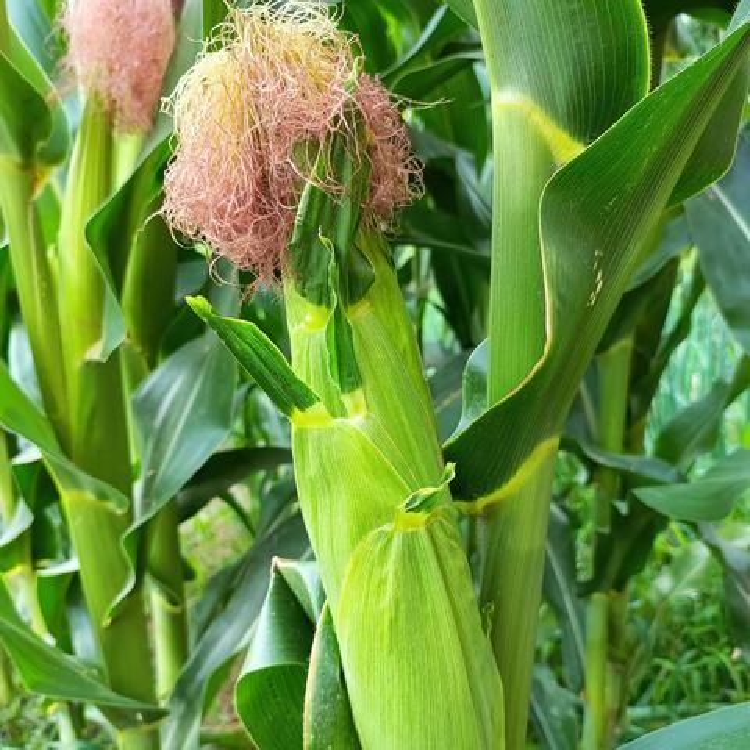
Looking at this picture, how long is the corn leaf at (x=260, y=360)?
A: 2.0 cm
B: 6.4 cm
C: 11.4 cm
D: 3.6 cm

B: 6.4 cm

please estimate depth for the corn leaf at (x=260, y=360)
A: 34.1 cm
B: 57.4 cm

B: 57.4 cm

Is the broad green leaf at (x=182, y=419) more than 10 cm in width?
A: No
B: Yes

A: No

Teleop here, how wide is the green corn husk at (x=374, y=485) so I can set the jaws?
A: 6.0 cm
B: 9.5 cm
C: 23.5 cm
D: 14.9 cm

A: 6.0 cm

Tell me if the pink corn silk at (x=269, y=136) is wider than 30 cm.
A: Yes
B: No

B: No

